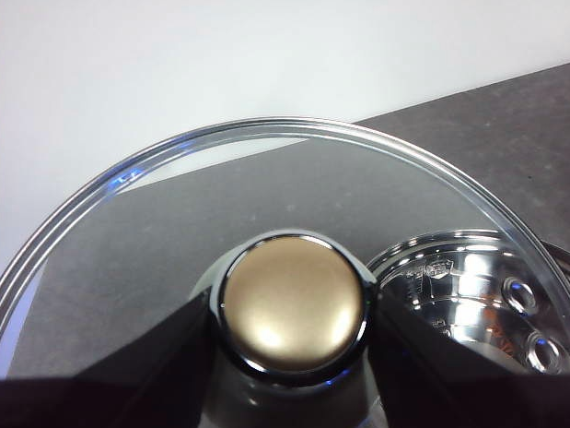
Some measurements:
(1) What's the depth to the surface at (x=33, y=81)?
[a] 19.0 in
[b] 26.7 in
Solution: b
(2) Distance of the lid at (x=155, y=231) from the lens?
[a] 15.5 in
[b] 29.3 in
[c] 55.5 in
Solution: b
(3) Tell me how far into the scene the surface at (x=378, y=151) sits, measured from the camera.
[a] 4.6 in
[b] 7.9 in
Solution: b
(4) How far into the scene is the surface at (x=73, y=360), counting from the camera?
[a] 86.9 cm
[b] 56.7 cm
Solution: b
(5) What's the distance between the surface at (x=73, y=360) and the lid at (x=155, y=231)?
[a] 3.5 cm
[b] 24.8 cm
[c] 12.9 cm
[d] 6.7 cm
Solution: b
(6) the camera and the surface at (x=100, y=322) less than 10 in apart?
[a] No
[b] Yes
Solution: a
